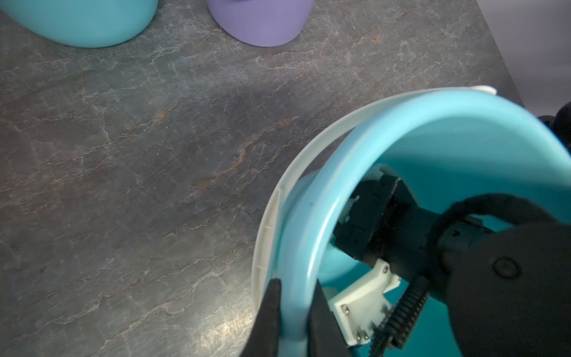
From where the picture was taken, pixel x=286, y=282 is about 0.07m away.
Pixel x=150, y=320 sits 0.22m from the camera.
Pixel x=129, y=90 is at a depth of 0.26m.
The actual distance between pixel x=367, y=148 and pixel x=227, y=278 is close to 0.23m.
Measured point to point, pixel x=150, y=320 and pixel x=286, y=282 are 0.24m apart.
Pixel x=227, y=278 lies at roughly 0.24m from the camera.
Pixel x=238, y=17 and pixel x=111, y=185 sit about 0.25m from each other.
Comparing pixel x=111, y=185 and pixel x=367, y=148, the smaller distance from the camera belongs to pixel x=367, y=148.
